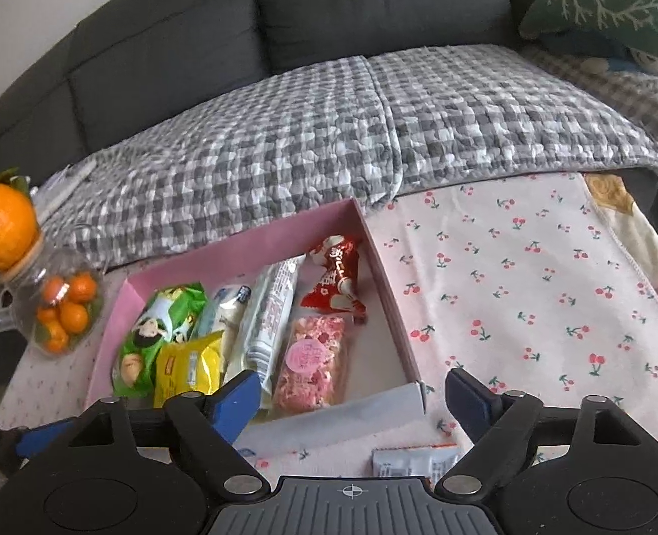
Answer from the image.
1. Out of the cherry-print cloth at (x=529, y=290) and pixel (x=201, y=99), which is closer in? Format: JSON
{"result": "cherry-print cloth at (x=529, y=290)"}
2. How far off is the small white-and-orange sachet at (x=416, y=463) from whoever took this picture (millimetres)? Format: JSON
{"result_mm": 188}
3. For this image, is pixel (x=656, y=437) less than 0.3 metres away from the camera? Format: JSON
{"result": true}
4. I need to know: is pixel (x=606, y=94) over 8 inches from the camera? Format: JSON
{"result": true}
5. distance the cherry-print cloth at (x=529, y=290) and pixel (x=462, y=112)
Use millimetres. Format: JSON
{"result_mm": 221}
